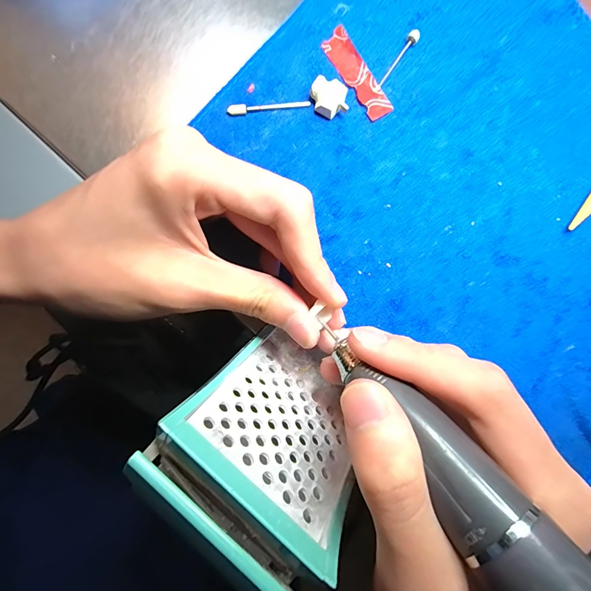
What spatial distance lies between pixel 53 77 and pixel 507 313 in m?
0.297

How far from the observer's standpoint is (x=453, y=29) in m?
0.217

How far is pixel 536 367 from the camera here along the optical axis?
186 millimetres

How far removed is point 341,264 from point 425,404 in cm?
9.5

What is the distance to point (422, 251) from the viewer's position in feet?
0.638

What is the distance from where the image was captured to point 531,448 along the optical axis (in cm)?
10.7

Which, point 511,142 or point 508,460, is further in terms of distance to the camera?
point 511,142

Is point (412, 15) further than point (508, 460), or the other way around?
point (412, 15)

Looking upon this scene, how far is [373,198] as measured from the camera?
7.81 inches

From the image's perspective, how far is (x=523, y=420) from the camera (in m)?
0.108

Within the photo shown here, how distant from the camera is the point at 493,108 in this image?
0.683ft

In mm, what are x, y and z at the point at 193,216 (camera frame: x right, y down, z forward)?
(-38, -29, 130)

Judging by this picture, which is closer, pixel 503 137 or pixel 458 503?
pixel 458 503

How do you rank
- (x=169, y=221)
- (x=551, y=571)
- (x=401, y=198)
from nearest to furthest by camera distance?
(x=551, y=571), (x=169, y=221), (x=401, y=198)

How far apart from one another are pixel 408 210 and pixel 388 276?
0.040 metres

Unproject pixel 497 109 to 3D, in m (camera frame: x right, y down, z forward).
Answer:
(0.122, -0.112, 0.208)

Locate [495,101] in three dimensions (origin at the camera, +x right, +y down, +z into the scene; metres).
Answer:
(0.121, -0.117, 0.209)

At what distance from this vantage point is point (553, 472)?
0.106 m

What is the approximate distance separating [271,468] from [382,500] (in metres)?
0.051

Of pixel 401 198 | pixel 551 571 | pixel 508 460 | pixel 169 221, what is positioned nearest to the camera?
pixel 551 571

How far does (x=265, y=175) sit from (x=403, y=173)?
10.6 centimetres

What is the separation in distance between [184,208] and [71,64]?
0.545 ft

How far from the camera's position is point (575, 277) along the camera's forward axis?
19.4 centimetres
